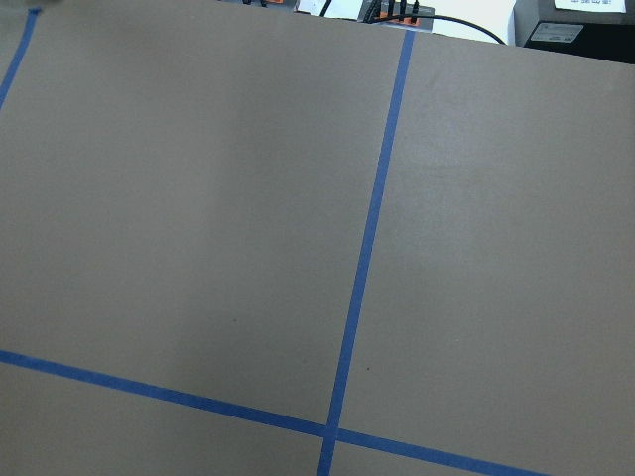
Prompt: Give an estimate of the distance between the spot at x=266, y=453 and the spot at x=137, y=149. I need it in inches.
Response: 12 inches

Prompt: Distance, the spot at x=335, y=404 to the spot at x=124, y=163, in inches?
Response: 12 inches

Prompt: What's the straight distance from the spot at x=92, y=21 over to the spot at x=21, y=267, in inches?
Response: 11 inches

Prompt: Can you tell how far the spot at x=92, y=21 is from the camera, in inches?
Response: 19 inches

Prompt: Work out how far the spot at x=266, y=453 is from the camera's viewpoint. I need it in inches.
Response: 15 inches

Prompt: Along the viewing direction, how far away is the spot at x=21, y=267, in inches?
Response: 17 inches

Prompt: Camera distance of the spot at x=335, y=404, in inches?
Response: 15 inches

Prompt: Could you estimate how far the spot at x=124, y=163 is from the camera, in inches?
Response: 18 inches

